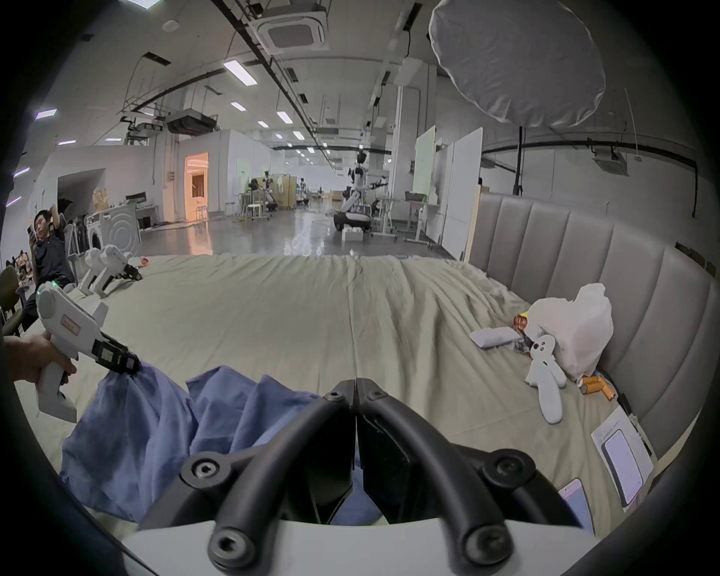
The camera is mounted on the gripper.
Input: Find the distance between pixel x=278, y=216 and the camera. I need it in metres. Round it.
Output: 5.5
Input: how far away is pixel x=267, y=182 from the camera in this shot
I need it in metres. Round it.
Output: 5.8
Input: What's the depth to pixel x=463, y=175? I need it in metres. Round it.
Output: 2.4
